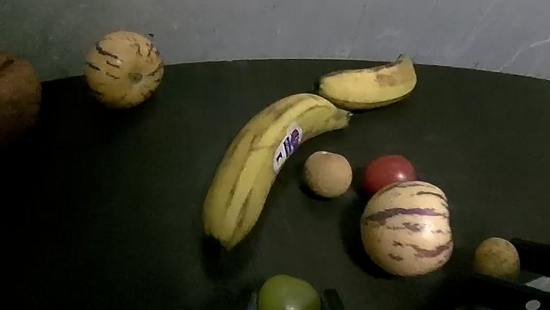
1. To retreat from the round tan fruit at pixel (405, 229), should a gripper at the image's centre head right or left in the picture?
left
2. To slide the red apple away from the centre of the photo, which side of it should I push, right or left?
left
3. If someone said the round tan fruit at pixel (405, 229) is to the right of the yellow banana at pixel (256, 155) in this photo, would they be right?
yes
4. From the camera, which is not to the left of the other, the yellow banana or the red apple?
the red apple
